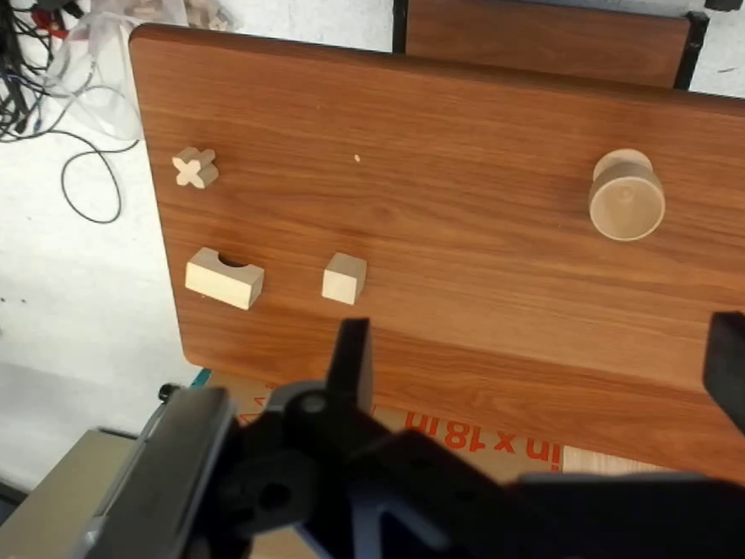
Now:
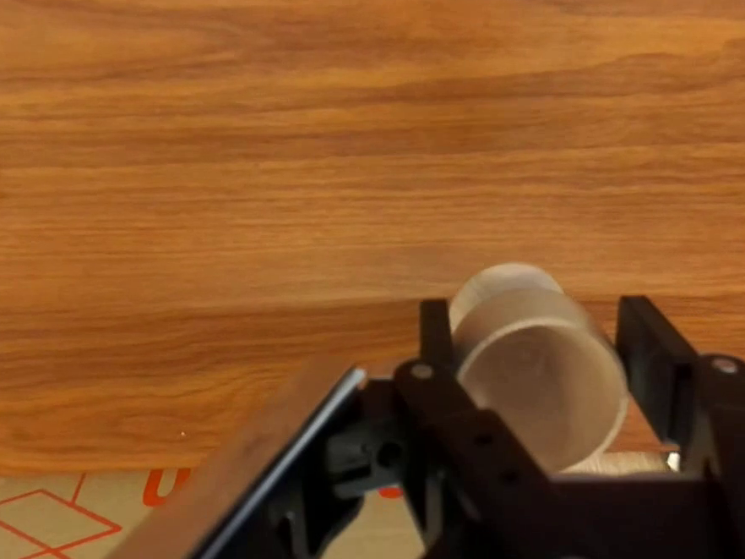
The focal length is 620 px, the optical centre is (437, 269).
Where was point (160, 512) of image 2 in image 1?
on the gripper
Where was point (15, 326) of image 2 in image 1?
[381, 335]
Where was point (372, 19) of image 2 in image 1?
[588, 249]
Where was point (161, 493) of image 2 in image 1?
[419, 426]
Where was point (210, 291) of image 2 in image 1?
[476, 340]
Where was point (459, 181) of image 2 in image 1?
[613, 320]
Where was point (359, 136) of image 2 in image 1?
[569, 292]
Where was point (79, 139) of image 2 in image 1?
[441, 268]
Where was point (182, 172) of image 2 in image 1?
[482, 289]
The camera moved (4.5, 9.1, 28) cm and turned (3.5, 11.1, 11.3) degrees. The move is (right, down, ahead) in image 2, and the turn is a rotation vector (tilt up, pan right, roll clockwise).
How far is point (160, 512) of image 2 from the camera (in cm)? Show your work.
In image 1: it moves with the camera, so can't triangulate
Depth by eye ≈ 8.7 cm
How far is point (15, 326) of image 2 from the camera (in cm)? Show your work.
In image 1: (381, 335)
Lens distortion: small
Without the rotation = (381, 335) rotated by (-3.5, -11.1, -11.3) degrees = (275, 399)
Parallax in x = 275 − 15 = 260 px
Pixels from centre = 275 − 437 = -162 px
Depth = (focal length × move right − pixels from centre × move ahead) / parallax = (620 × 4.5 − (-162) × 28) / 260 = (2790 − (-4536)) / 260 = 7326 / 260 = 28.2 cm
